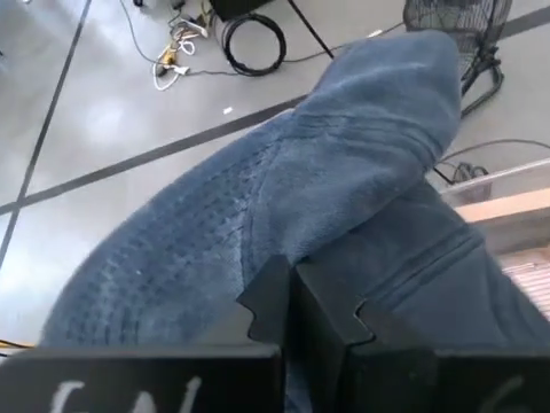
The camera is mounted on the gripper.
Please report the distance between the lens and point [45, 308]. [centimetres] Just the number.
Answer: 168.1
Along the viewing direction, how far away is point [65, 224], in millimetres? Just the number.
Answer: 1909
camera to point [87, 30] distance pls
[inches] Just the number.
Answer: 114.4
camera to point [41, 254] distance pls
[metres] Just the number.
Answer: 1.878
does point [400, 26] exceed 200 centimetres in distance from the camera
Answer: no
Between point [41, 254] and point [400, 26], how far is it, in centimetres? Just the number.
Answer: 203.6
